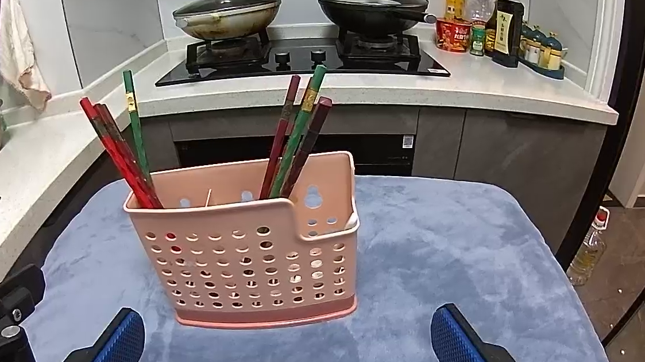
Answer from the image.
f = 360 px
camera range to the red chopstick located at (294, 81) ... 27.9 centimetres
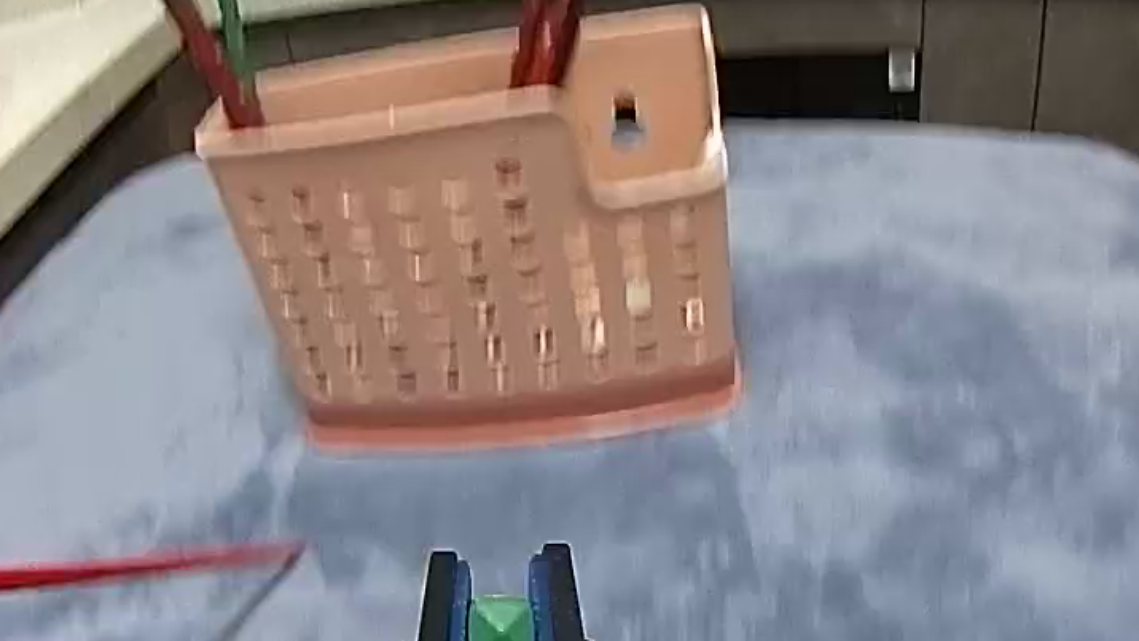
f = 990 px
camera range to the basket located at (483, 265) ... 35.5 centimetres
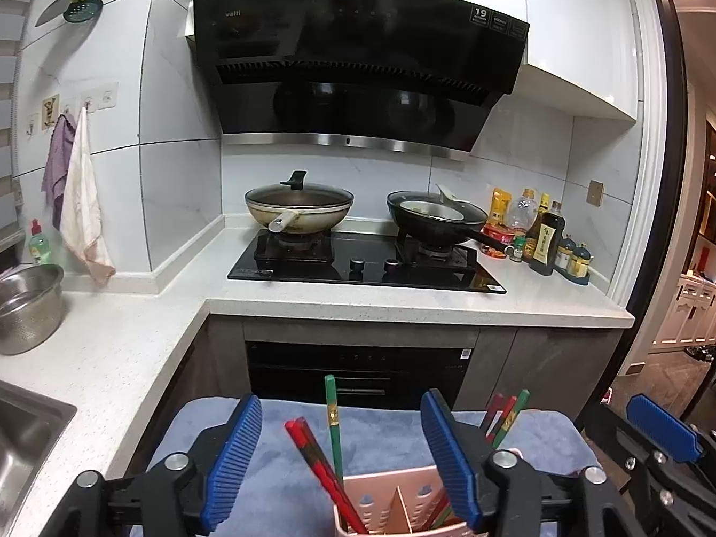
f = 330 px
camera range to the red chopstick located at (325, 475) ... 22.3 centimetres
